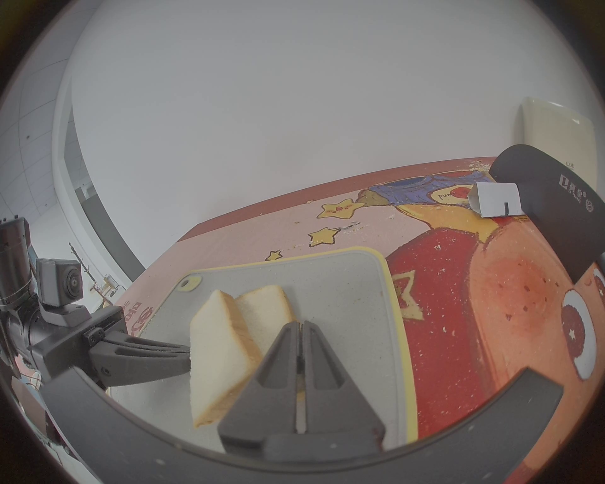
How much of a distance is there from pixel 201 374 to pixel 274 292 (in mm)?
67

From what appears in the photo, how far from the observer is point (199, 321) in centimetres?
9.3

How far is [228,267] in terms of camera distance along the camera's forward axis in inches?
7.21

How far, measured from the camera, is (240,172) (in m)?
0.375

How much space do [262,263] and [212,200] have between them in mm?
379

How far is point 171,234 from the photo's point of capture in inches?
22.65

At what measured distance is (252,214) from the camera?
0.341 metres

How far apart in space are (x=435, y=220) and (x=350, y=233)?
0.285ft

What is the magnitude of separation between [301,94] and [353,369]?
1.309ft

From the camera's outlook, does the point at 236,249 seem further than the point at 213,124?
No

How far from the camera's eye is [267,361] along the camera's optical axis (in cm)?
6.0

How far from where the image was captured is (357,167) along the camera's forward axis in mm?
317

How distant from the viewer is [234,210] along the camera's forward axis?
17.39 inches

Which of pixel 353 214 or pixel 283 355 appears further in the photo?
pixel 353 214

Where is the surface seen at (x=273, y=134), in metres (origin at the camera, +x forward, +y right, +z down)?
(0.309, -0.060, -0.232)

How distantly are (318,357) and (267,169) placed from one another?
0.380 metres

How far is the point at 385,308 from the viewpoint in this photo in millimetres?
83

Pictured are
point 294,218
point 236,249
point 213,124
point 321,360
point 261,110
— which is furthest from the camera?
point 213,124

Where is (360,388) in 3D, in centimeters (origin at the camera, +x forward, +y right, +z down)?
(5.5, 2.6, 6.5)

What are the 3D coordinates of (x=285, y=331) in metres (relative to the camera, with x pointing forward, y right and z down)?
(0.080, -0.008, 0.047)

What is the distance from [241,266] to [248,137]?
0.308 meters

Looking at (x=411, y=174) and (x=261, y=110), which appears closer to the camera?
(x=411, y=174)

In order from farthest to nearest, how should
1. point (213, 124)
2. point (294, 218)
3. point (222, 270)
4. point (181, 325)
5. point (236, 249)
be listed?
1. point (213, 124)
2. point (294, 218)
3. point (236, 249)
4. point (222, 270)
5. point (181, 325)
